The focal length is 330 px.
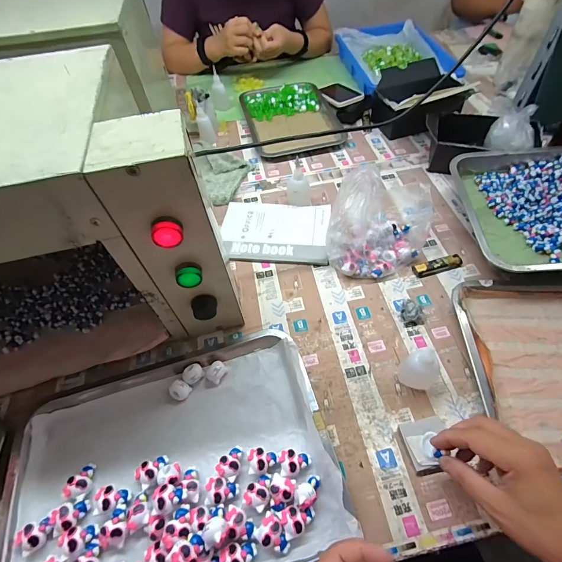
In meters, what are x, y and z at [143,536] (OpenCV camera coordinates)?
(-0.140, 0.261, 0.346)

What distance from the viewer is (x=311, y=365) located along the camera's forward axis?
444mm

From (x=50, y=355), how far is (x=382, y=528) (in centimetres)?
47.0

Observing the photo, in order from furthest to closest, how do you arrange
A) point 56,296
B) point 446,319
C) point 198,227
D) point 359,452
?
point 56,296 > point 446,319 > point 359,452 > point 198,227

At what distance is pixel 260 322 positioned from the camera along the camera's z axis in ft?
1.601

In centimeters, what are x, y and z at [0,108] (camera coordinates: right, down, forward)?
(-28.1, -17.3, 34.2)

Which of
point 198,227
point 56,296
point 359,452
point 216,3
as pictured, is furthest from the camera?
point 216,3

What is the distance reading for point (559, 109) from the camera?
58.0 cm

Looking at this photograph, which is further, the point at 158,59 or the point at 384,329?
the point at 158,59

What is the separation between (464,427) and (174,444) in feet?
1.050

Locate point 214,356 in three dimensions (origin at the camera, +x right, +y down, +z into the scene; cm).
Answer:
(-8.9, 10.3, 45.4)

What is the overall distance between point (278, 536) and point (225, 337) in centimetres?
24.2

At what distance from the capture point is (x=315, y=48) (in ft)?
3.095

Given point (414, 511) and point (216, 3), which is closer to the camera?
point (414, 511)

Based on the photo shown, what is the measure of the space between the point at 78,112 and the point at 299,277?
344 millimetres

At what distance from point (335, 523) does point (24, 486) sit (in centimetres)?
34.0

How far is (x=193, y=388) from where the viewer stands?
433mm

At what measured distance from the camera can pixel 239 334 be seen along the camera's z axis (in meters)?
0.479

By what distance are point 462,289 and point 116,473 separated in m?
0.504

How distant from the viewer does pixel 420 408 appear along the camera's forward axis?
0.402 m

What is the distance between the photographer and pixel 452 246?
0.546 meters

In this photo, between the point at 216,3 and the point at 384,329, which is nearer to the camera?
the point at 384,329

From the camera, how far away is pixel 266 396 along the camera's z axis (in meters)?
0.420
